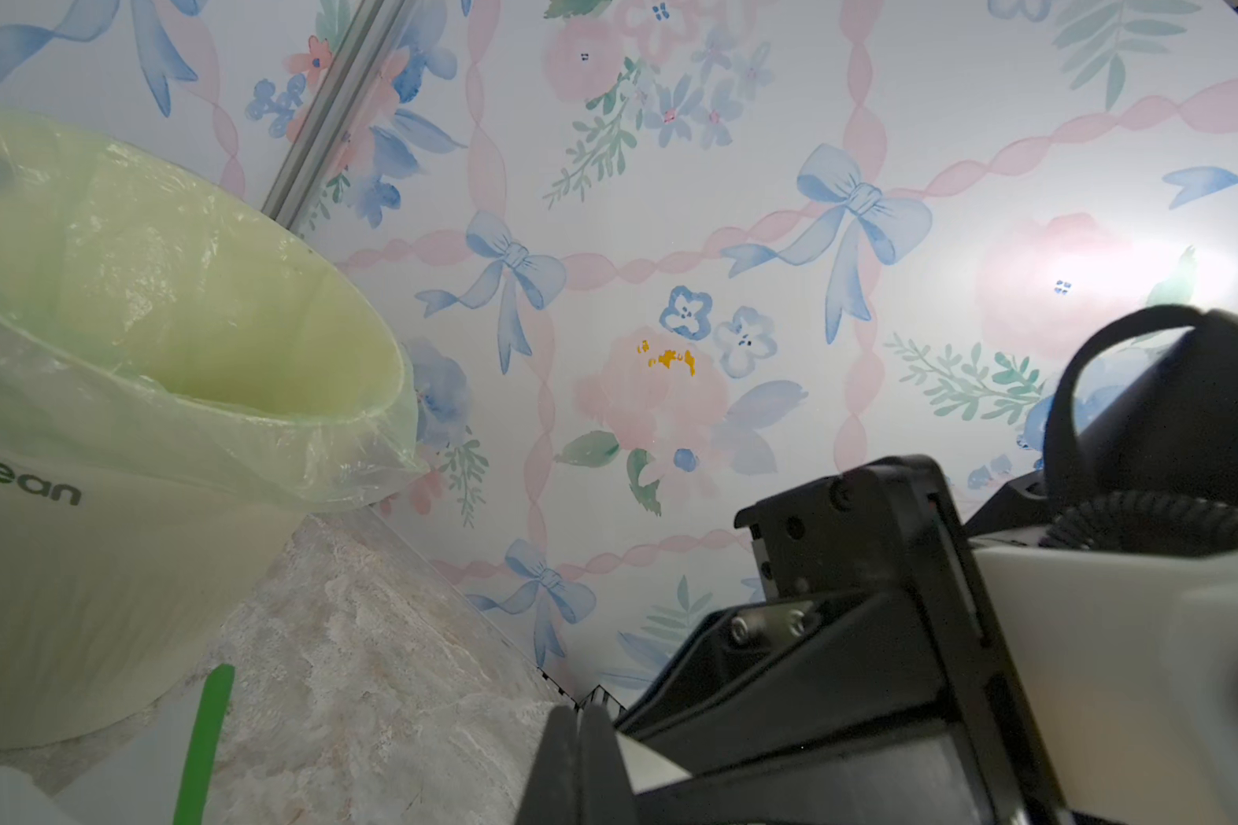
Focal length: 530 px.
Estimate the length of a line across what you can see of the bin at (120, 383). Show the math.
Physical size ≈ 36.9 cm
Edges: (125, 145), (125, 716)
Size in pixels = 716 - 145 = 571 px
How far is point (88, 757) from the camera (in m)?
0.362
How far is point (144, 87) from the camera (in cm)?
50.0
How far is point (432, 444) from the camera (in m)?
0.754
